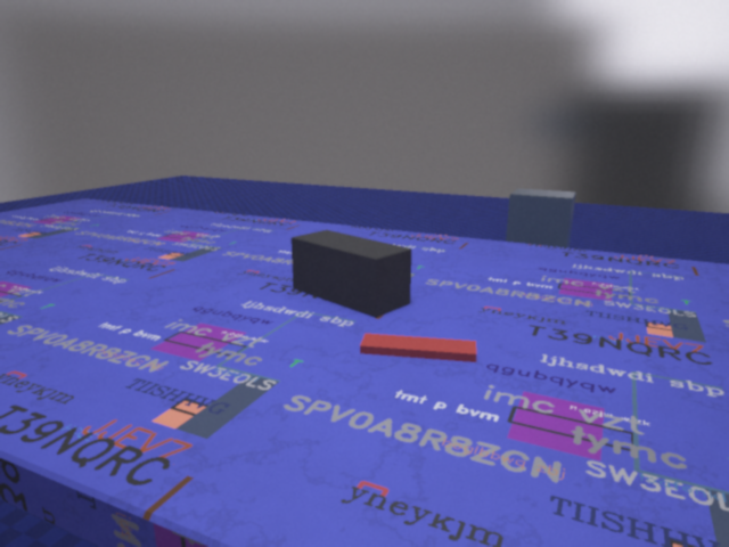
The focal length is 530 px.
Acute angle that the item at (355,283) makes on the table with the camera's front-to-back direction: 47 degrees
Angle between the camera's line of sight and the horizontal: 17 degrees
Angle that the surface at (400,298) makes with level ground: 90 degrees
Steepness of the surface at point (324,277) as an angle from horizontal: 90 degrees
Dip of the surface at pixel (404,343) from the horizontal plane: 1 degree
